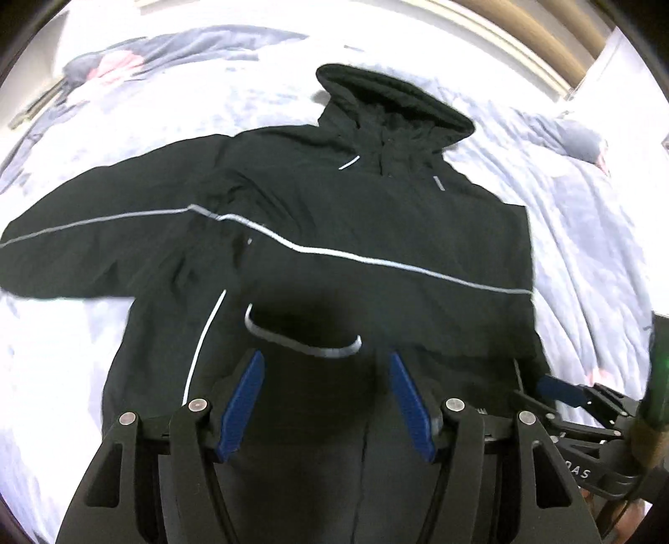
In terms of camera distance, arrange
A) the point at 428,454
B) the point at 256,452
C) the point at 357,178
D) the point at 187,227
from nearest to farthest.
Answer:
the point at 428,454
the point at 256,452
the point at 187,227
the point at 357,178

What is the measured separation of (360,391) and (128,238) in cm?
25.9

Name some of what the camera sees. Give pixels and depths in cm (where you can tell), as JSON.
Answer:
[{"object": "black hooded jacket", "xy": [334, 234], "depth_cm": 24.7}, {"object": "pale blue-white duvet", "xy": [586, 234]}]

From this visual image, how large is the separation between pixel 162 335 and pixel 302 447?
0.143 m

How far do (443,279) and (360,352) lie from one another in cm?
11.9

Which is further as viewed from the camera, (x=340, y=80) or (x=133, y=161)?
(x=340, y=80)

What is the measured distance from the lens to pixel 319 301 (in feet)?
0.716

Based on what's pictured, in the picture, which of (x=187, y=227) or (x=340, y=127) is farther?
(x=340, y=127)

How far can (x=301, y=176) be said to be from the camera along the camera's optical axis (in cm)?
26.6

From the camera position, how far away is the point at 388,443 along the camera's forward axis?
17.8 centimetres

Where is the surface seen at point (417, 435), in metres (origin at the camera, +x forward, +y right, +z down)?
(0.072, 0.030, 0.051)

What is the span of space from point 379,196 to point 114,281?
0.953 ft

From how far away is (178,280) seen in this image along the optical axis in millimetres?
197

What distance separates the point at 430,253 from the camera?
0.259m

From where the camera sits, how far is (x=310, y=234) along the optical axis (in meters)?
0.242

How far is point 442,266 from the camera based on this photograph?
256mm

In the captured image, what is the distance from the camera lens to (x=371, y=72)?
1.070 ft

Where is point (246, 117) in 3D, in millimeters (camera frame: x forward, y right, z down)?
(311, -120, -241)
